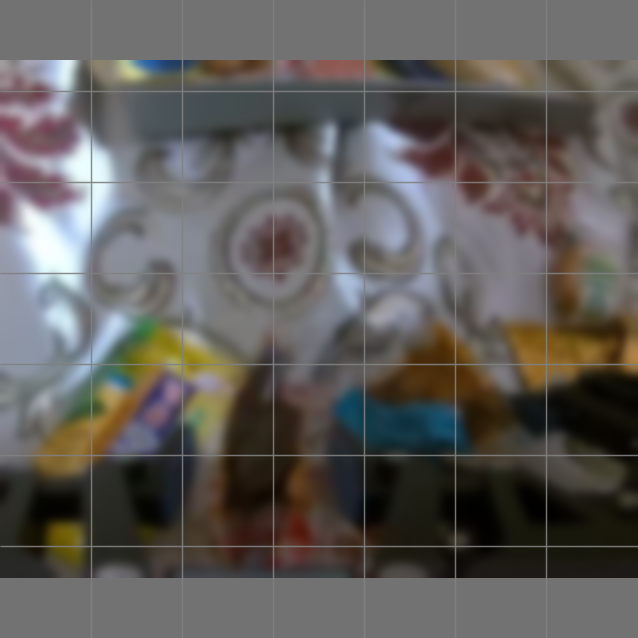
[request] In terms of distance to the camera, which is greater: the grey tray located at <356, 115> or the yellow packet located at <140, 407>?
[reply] The grey tray
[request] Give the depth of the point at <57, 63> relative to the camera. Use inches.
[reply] Around 9.2 inches
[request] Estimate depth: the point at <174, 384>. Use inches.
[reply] Around 7.6 inches
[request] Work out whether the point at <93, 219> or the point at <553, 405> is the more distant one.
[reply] The point at <93, 219>
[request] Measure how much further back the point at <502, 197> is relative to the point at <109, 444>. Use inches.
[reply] Around 4.7 inches
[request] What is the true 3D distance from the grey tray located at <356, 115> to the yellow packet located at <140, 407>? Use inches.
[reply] Around 8.5 inches
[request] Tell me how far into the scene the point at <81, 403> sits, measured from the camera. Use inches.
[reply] Around 6.8 inches
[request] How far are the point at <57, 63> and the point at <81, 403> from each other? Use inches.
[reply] Around 8.3 inches
